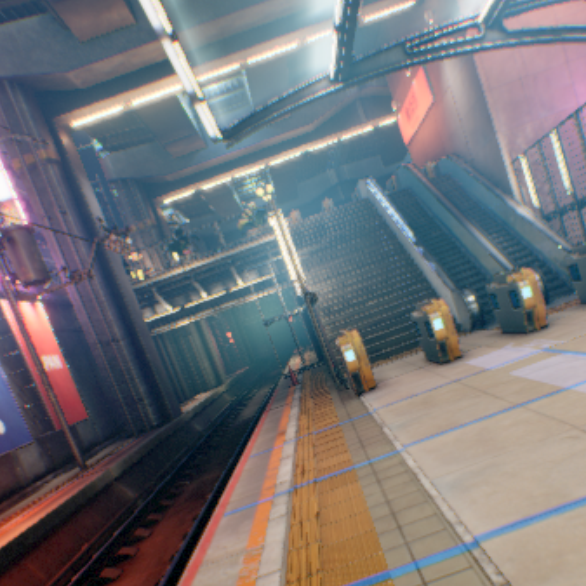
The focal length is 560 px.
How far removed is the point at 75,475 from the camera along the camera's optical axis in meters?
15.9

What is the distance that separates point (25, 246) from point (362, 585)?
15.8 m

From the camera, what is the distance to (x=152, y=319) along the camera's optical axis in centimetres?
2808

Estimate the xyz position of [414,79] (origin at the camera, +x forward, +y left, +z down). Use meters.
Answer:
(28.26, -5.89, -9.77)

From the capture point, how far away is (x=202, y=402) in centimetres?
2843

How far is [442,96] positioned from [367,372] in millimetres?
17903

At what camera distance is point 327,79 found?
45.9 ft

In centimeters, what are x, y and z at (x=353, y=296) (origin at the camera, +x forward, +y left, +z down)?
(2005, -223, 25)

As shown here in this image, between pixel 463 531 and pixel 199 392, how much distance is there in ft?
110

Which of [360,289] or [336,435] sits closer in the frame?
[336,435]

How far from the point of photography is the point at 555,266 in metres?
18.3

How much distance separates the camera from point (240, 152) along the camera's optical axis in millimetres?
36606

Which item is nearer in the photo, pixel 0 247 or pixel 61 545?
pixel 61 545

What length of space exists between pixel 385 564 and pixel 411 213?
2207 cm

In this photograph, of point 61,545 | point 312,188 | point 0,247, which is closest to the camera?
point 61,545

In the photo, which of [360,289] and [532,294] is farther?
[360,289]

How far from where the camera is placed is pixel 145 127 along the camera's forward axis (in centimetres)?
3216

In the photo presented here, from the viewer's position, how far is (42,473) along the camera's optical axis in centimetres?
1694

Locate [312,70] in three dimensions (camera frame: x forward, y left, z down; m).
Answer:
(35.62, -1.32, -12.58)

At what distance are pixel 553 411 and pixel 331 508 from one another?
270 centimetres

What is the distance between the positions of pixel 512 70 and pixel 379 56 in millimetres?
9986

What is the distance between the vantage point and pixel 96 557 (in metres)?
9.91

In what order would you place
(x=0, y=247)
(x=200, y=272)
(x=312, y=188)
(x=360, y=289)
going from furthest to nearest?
(x=312, y=188) > (x=200, y=272) > (x=360, y=289) > (x=0, y=247)
